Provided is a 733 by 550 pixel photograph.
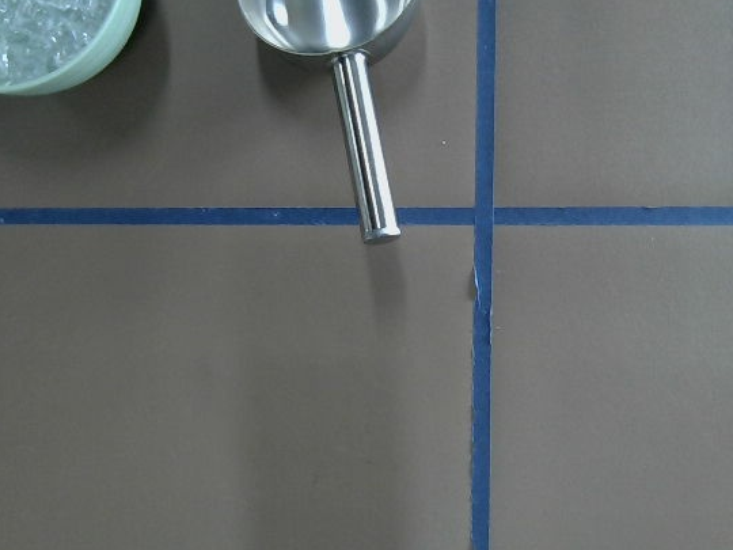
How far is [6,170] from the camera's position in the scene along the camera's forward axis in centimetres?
38.4

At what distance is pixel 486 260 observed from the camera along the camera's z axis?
34.5 centimetres

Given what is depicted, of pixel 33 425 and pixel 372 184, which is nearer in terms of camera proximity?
pixel 372 184

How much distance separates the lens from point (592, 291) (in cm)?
33.8

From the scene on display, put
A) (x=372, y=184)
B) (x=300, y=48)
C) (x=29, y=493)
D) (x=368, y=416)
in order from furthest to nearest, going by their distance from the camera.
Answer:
(x=29, y=493), (x=368, y=416), (x=300, y=48), (x=372, y=184)

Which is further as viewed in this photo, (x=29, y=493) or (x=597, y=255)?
(x=29, y=493)

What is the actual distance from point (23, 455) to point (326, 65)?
0.288 meters

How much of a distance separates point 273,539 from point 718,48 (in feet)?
1.200

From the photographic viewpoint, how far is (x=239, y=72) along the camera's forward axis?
365 mm

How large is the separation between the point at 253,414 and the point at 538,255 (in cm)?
18.4

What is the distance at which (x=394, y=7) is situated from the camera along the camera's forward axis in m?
0.325

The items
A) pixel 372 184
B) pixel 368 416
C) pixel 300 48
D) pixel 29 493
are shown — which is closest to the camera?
pixel 372 184

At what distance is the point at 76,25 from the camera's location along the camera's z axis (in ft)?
1.110

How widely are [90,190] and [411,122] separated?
0.194m

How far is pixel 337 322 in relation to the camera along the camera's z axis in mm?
357

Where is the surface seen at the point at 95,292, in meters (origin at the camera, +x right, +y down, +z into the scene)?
(-0.160, 0.010, 0.376)

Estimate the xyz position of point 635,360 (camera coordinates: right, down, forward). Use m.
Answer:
(0.145, 0.046, 0.334)

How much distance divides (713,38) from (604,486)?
0.249 metres

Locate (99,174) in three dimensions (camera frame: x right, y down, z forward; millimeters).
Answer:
(-158, -60, 376)

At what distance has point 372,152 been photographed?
0.302 meters

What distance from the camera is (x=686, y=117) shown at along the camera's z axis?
0.332 metres

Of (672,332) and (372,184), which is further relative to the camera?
(672,332)

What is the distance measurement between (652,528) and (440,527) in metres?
0.113
